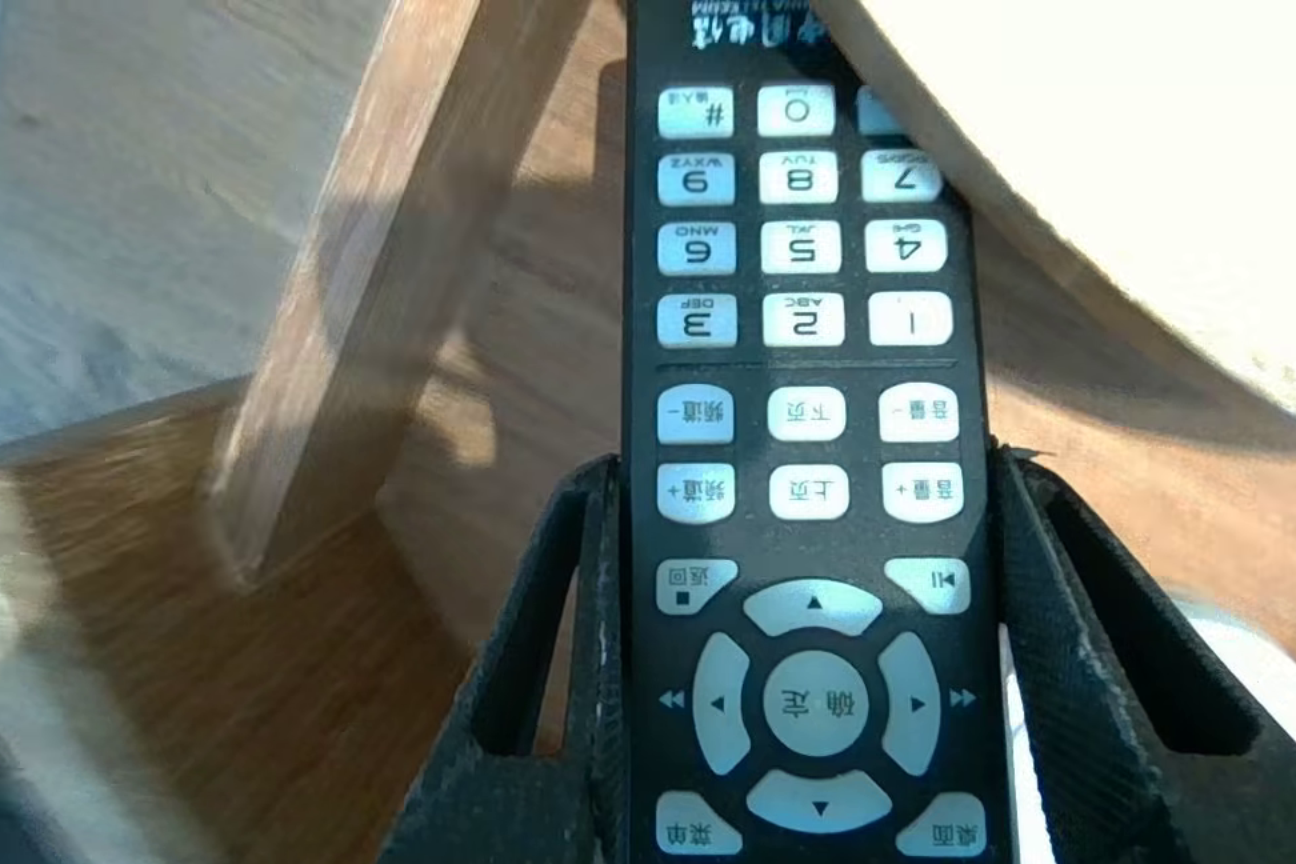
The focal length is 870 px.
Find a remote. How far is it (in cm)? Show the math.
Pixel: (802, 266)
Opposite edges: (626, 482), (987, 477)
Apparent size = sqrt((987 - 626)^2 + (482 - 477)^2) = 361 px
Physical size: about 3.7 cm
Depth = focal length * physical size / apparent size = 870 * 3.7 / 361 = 8.9 cm
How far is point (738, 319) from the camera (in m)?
0.092
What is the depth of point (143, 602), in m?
0.144
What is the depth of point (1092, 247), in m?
0.098
